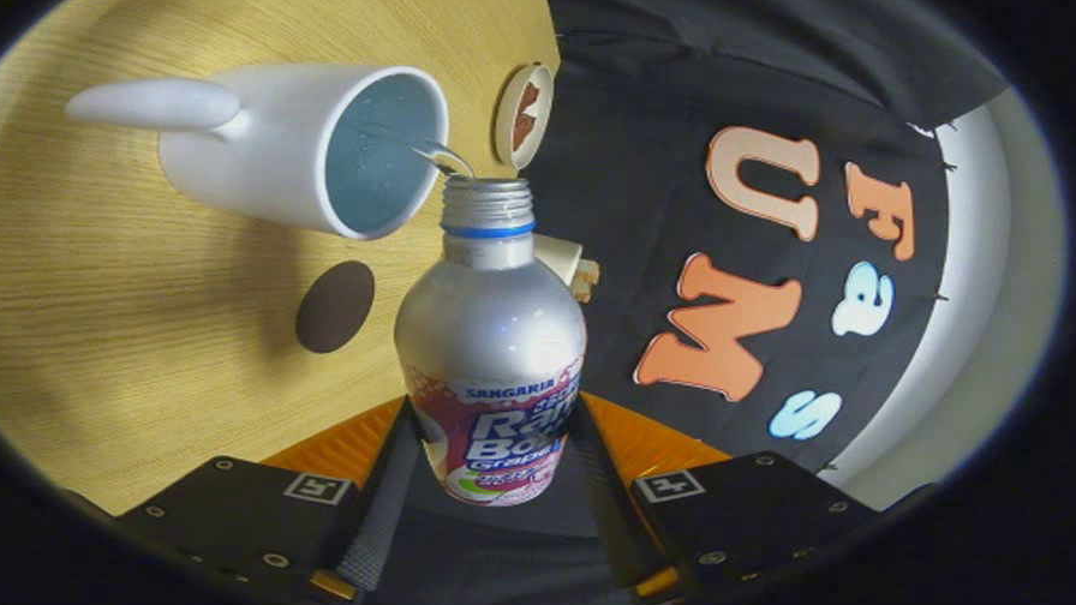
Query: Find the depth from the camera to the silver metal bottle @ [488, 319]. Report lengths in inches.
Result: 4.1 inches
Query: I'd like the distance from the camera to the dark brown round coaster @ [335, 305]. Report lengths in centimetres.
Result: 32.2 centimetres
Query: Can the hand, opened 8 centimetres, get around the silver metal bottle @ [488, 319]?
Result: yes
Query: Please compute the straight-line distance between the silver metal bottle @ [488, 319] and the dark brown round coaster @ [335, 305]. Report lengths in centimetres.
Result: 25.6 centimetres
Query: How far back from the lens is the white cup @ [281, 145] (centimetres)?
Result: 11.1 centimetres
